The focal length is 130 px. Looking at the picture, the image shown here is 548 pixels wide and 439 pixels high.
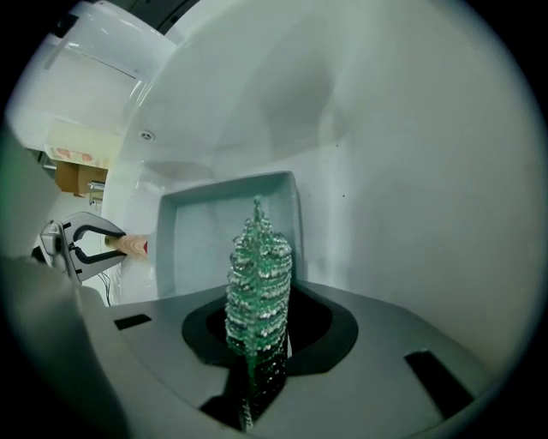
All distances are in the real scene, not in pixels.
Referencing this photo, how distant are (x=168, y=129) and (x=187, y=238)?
0.16 m

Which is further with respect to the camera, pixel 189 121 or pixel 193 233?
pixel 193 233

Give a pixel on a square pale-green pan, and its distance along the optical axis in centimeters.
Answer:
(224, 234), 16.2 centimeters

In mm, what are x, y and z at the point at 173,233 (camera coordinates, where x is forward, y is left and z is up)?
(175, 159, -25)

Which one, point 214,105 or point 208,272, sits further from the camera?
point 208,272

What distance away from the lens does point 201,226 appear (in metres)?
0.17

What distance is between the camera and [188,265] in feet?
0.53

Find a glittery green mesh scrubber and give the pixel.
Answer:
(258, 292)

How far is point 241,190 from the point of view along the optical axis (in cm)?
15.5

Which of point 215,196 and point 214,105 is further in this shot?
point 215,196

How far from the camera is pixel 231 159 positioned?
18.0cm

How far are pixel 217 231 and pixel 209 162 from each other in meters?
0.12

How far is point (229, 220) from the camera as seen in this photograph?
0.539 ft

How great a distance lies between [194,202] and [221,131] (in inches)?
4.20

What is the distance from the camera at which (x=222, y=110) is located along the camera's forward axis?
0.362ft

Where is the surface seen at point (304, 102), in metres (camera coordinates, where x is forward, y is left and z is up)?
(0.095, -0.028, 0.107)

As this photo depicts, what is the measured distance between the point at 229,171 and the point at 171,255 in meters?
0.16

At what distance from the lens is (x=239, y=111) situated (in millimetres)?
113

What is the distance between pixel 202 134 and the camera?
0.14 metres
